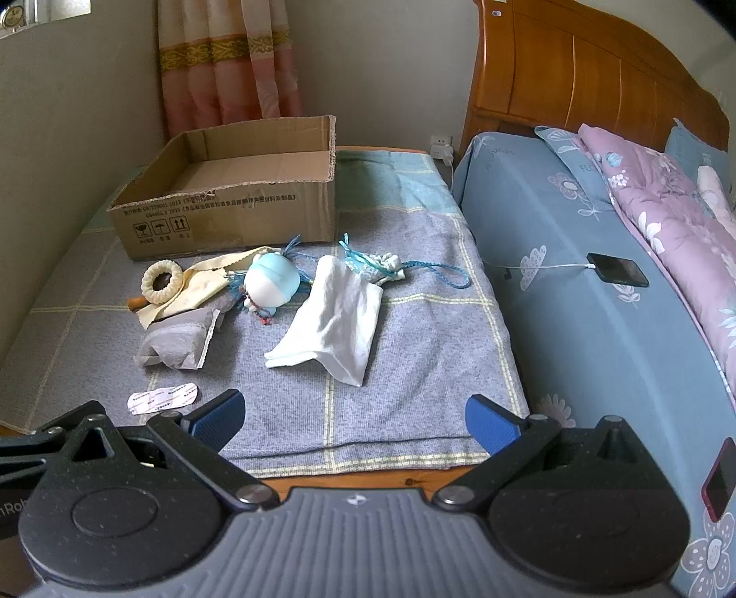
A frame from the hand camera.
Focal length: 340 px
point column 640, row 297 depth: 50.3 centimetres.
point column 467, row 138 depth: 105.4 centimetres.
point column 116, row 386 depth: 24.6 centimetres.
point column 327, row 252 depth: 36.2 centimetres.
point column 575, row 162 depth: 78.8 centimetres.
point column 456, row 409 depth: 24.8 centimetres.
